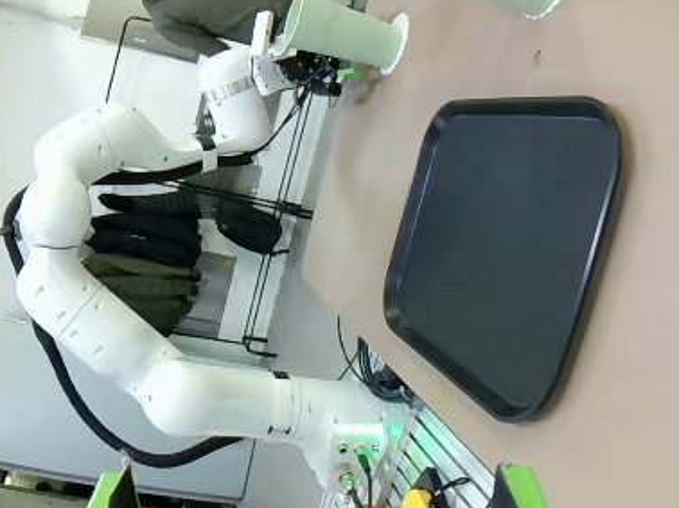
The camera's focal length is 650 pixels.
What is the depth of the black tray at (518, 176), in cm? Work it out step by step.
Real span ≈ 26.4 cm
Opposite edges: (459, 385), (539, 100)
Apparent span = √((539 - 459)² + (385 - 100)²) = 296 px
Depth = focal length × real span / apparent span = 650 × 26.4 / 296 = 58.0 cm
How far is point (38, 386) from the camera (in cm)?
406.2
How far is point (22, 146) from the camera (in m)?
4.037
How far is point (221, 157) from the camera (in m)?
1.114
